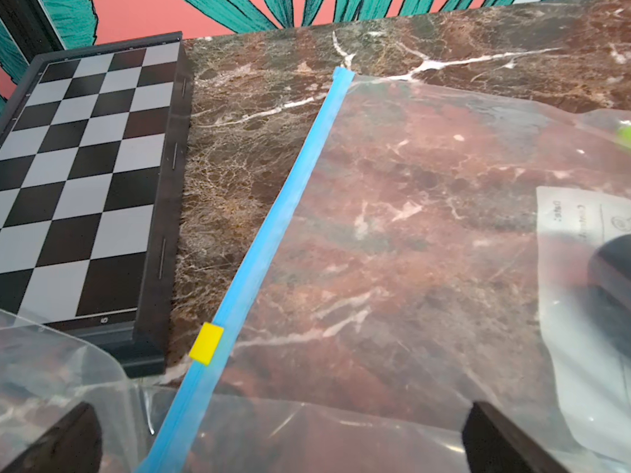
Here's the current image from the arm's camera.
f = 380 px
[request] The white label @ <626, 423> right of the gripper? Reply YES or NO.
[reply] YES
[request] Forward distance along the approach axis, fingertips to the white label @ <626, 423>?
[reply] 0.032 m or so.
